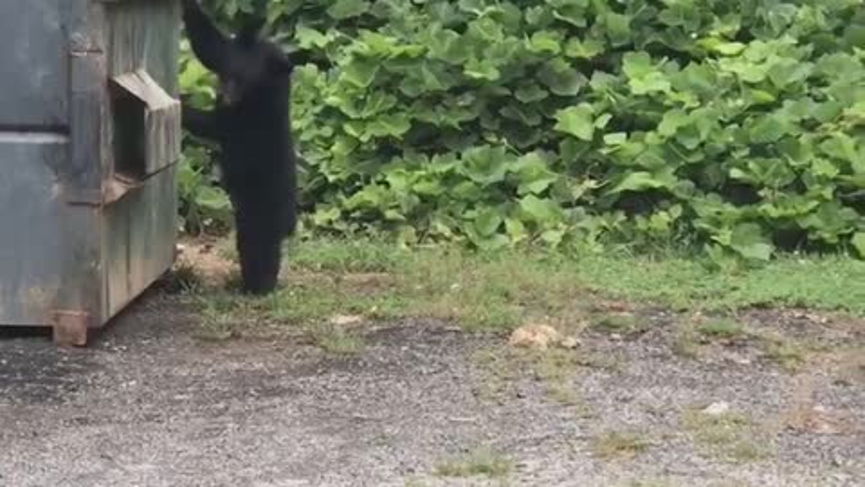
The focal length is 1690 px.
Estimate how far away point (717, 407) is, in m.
6.098
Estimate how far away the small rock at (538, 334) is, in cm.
707.0
